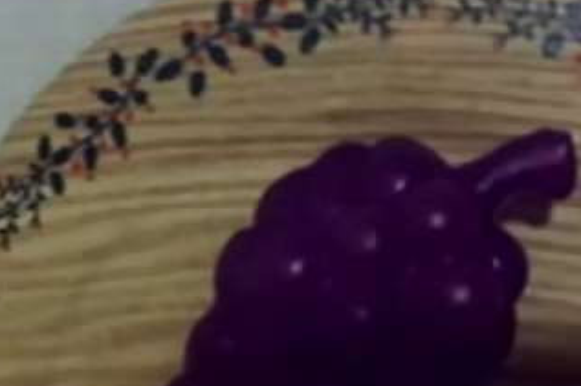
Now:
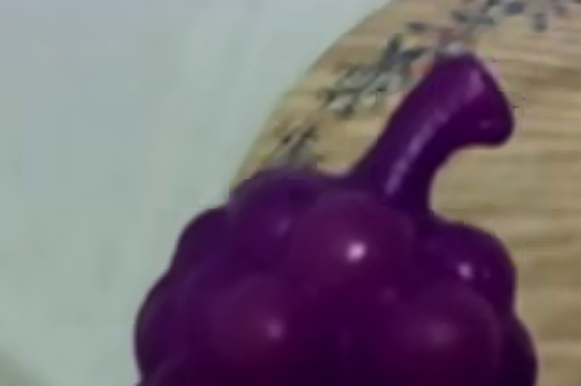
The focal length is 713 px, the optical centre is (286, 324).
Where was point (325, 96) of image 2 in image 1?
out of view
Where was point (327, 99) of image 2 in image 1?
out of view
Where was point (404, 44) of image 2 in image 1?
[57, 144]
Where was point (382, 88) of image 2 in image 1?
[39, 202]
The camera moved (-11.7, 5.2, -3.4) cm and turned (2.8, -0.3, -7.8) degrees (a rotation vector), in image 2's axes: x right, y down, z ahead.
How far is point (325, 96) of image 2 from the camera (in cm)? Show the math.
In image 1: out of view, so can't triangulate
Depth by eye ≈ 28.0 cm
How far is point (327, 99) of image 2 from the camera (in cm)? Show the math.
In image 1: out of view, so can't triangulate
Depth by eye ≈ 28.0 cm
